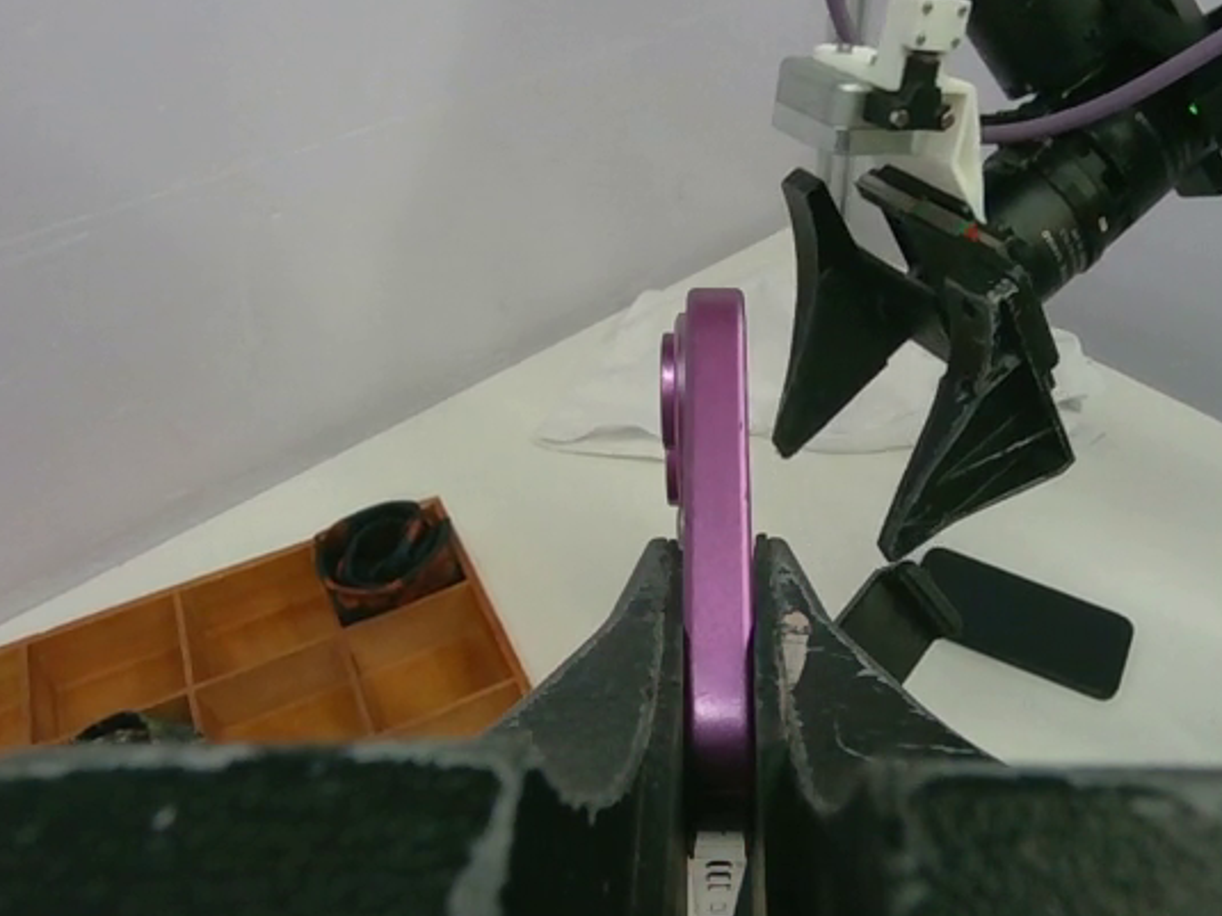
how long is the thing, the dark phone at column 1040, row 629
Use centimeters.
12.5 centimeters or so.
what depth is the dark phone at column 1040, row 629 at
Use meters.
0.657 meters, roughly.
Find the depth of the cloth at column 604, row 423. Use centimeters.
Around 80.9 centimeters.
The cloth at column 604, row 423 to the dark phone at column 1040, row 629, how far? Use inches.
It's about 14.7 inches.
